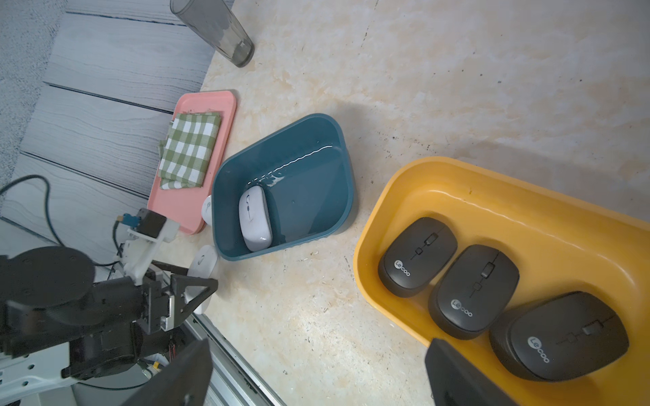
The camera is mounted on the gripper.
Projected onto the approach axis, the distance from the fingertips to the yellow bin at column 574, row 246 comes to 12 cm.
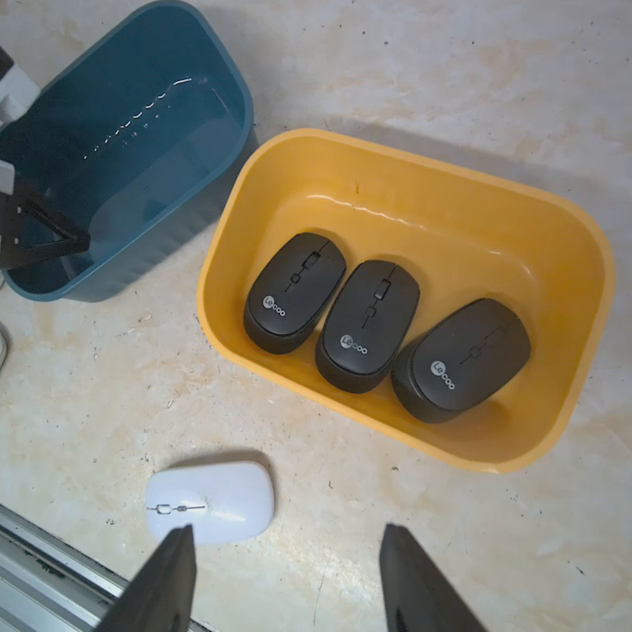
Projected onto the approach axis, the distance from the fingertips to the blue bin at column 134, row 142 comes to 33 cm.
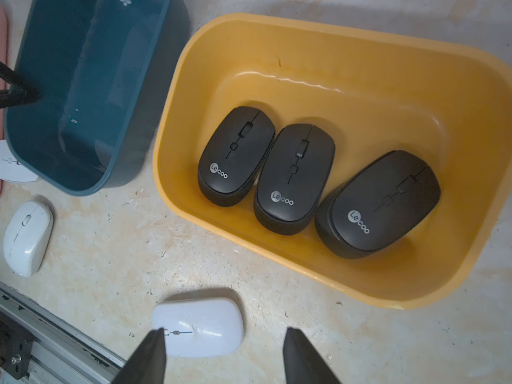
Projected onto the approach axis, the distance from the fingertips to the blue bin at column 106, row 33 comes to 30 cm.
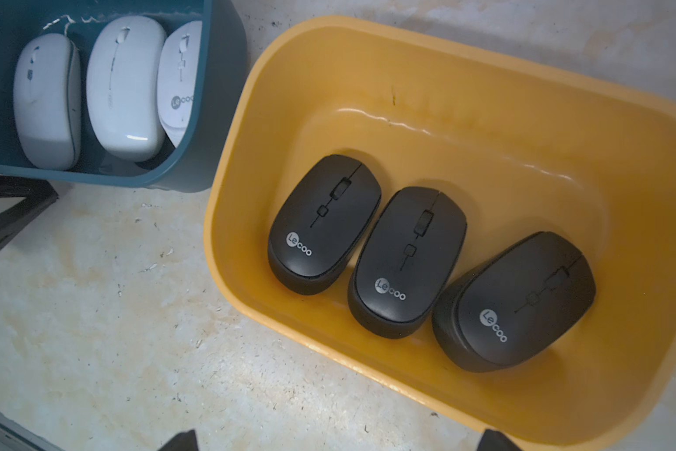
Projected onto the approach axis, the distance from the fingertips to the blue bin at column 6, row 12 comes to 24 cm.
